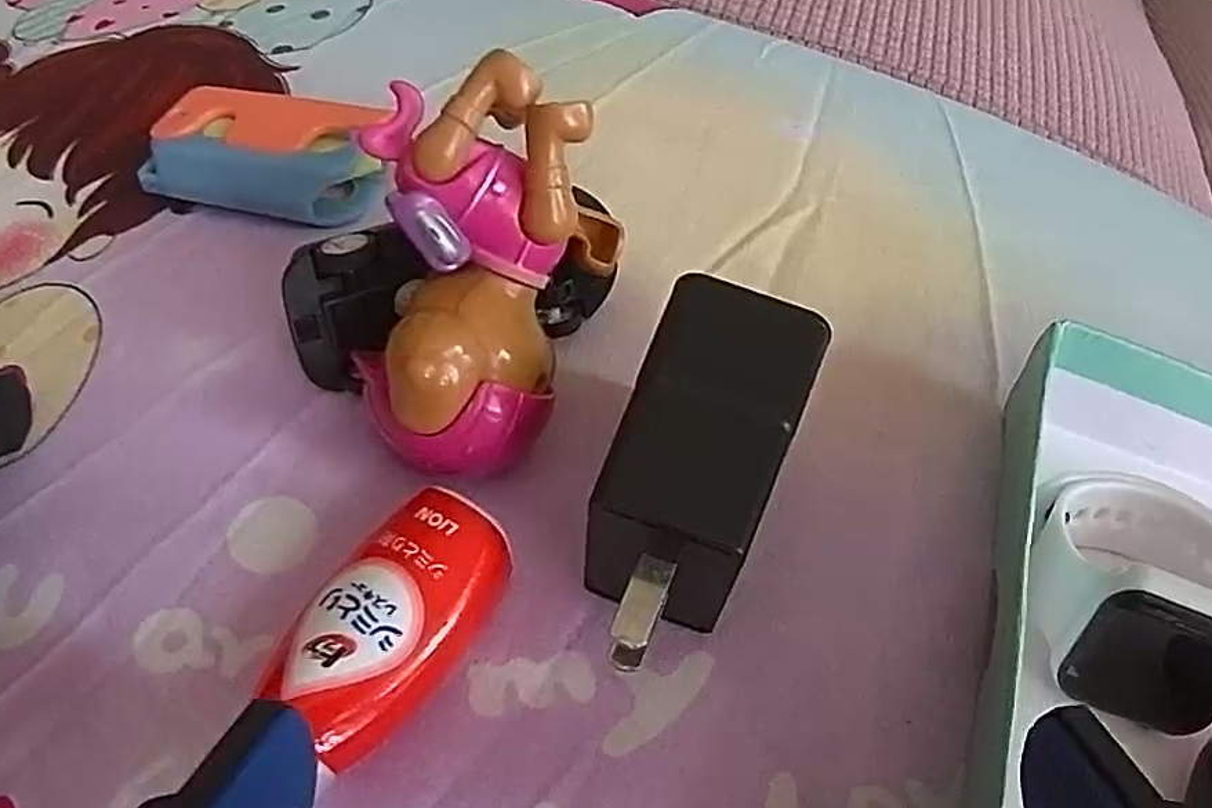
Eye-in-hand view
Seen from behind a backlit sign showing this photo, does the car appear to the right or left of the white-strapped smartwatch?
right

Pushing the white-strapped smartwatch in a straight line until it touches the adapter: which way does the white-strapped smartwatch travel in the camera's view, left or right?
left

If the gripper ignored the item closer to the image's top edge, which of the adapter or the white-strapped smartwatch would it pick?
the white-strapped smartwatch

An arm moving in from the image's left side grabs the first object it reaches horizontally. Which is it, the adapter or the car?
the car

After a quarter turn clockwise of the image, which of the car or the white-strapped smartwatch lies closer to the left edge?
the white-strapped smartwatch

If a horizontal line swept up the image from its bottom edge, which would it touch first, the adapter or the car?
the adapter

